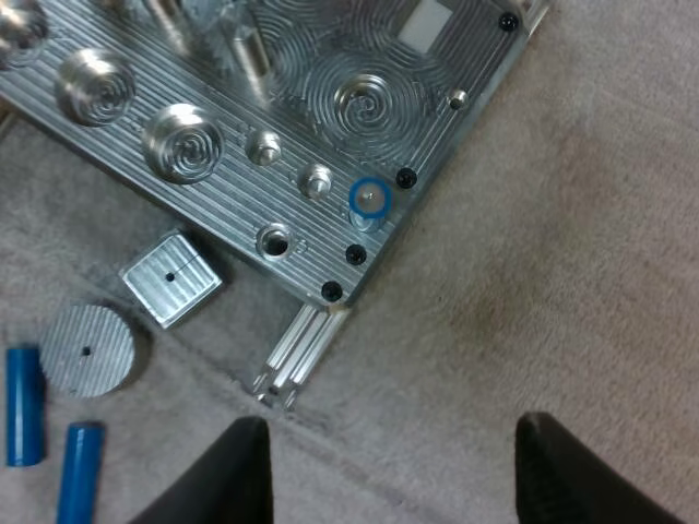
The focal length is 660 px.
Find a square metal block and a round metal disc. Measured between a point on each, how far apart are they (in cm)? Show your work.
Square metal block: pixel (170, 278), depth: about 35.0 cm
Round metal disc: pixel (89, 349), depth: about 34.7 cm
Gap in the image plane: about 5.5 cm
Depth gap = 35.0 - 34.7 = 0.3 cm
Distance = sqrt(gap in the image plane^2 + depth gap^2) = sqrt(5.5^2 + 0.3^2) = 5.5 cm
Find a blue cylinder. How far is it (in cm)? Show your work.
Position in the image: (23, 379)
Opposite edges: (24, 346), (25, 466)
Size in the image = sqrt((25 - 24)^2 + (466 - 346)^2) = 120 px
Actual size: about 6.4 cm
Depth = focal length * actual size / size in the image = 660 * 6.4 / 120 = 35.2 cm
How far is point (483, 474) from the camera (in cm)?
37.2
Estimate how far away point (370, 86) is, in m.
0.33
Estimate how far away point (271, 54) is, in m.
0.33
